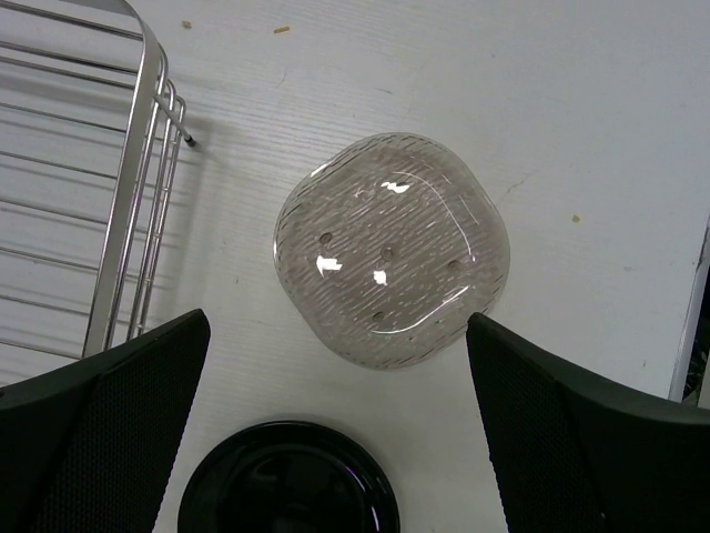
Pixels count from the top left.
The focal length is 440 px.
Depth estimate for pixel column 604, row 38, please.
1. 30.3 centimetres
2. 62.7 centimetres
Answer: 1
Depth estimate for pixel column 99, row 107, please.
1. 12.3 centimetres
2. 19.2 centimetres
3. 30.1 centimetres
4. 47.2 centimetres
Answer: 3
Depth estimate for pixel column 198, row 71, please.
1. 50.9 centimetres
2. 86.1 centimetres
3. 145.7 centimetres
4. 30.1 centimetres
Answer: 4
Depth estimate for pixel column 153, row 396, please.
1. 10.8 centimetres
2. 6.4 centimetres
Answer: 1
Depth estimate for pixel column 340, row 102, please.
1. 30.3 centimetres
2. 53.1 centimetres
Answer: 1
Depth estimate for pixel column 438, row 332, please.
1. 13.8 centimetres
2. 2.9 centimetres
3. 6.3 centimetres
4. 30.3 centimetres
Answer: 4
